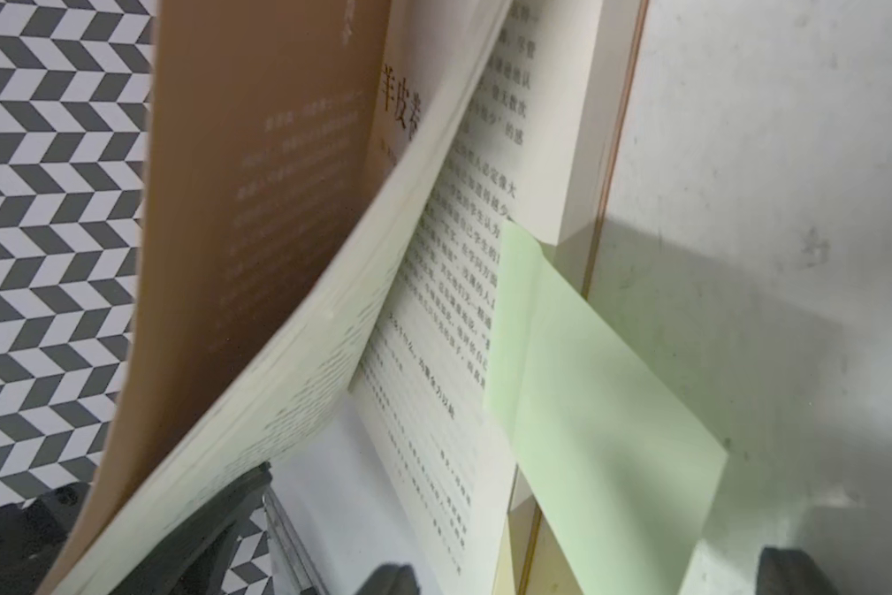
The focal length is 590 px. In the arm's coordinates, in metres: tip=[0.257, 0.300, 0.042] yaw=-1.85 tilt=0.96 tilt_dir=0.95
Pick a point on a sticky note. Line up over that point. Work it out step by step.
Sticky note: pixel (618, 455)
Going straight down, the gripper lands at: (527, 571)
Error right in the picture ≈ -0.006 m, ignoring height (the point only appears right of the landing spot because of the viewpoint)
Error up in the picture ≈ 0.008 m
Picture right, in the arm's axes = (cos(yaw), sin(yaw)) = (cos(-1.85), sin(-1.85)) = (-0.276, -0.961)
Picture up, in the arm's axes = (-sin(yaw), cos(yaw)) = (0.961, -0.276)
Move = error right × picture right + error up × picture up = -0.006 × (-0.276, -0.961) + 0.008 × (0.961, -0.276) = (0.009, 0.004) m
Target = tip + move = (0.257, 0.300) + (0.009, 0.004) = (0.266, 0.304) m
Distance to move = √(0.009² + 0.004²) = 0.010 m
Lined up before the move (within 0.02 m)? 0.010 < 0.02, so yes
